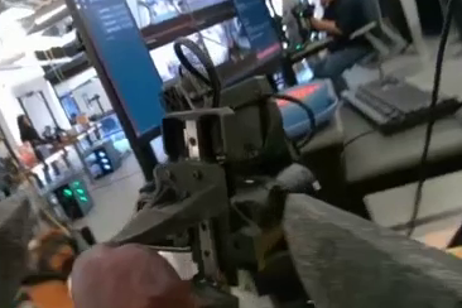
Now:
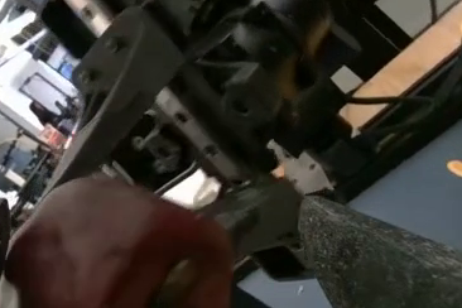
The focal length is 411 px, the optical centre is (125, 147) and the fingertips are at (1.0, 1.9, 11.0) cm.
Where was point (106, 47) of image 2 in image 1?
[192, 172]
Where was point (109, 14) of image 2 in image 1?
[202, 149]
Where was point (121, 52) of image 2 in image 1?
[199, 182]
